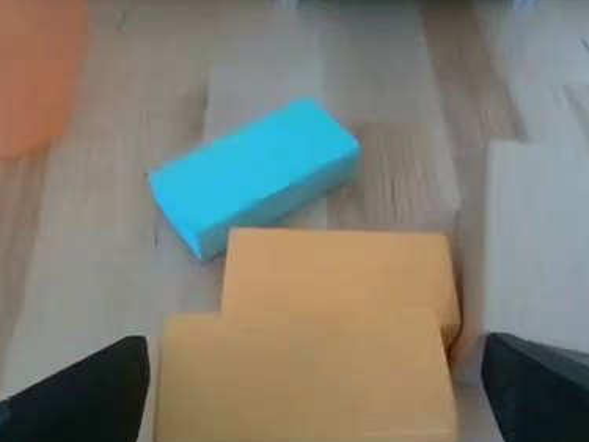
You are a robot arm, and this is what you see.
[request] Is the teal block at (252, 170)'s pixel column index in the image higher than the tan block at (547, 243)'s? Format: JSON
[reply] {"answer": "no"}
[request] If the image is rotated 180 degrees, which side of the teal block at (252, 170) does the tan block at (547, 243) end up on: right or left? Format: JSON
[reply] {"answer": "left"}
